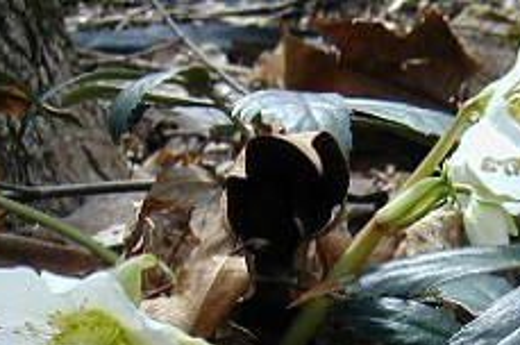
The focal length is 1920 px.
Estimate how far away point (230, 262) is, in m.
0.556
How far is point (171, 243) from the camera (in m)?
0.602
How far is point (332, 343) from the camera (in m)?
0.594
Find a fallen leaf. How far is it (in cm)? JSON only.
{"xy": [378, 62], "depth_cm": 77.9}
